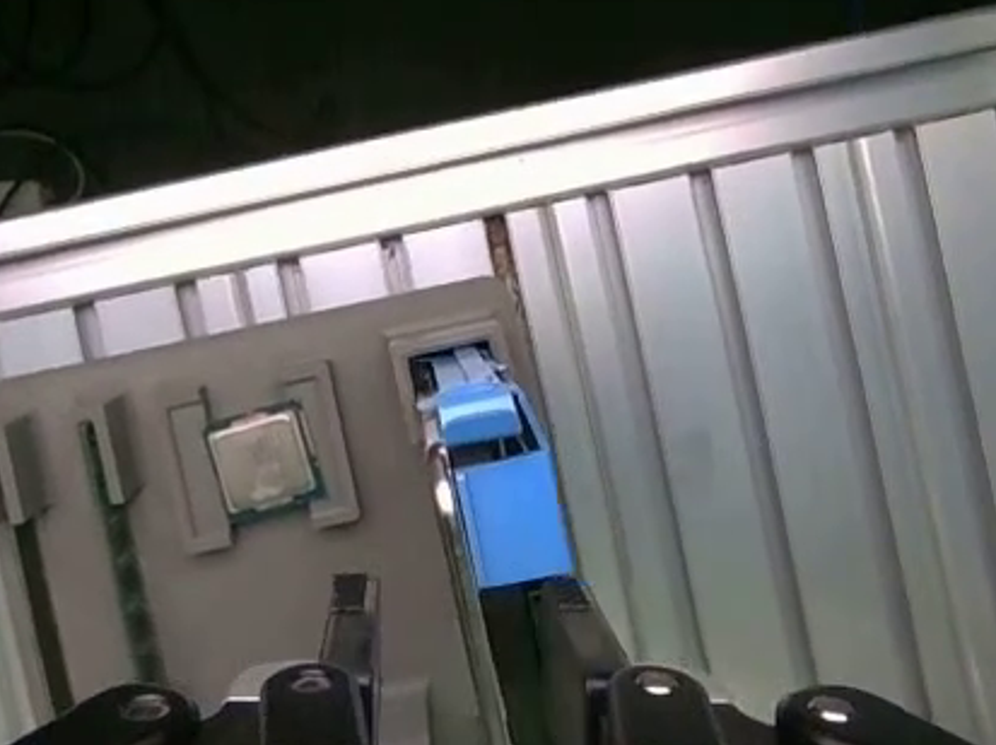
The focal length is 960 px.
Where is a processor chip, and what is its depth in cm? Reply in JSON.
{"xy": [256, 456], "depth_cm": 34.0}
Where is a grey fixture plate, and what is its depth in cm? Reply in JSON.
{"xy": [358, 331], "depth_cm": 35.3}
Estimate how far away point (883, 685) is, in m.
0.358
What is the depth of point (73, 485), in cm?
35.1
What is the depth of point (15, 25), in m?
1.198
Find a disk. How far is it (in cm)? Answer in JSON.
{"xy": [493, 488], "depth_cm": 20.1}
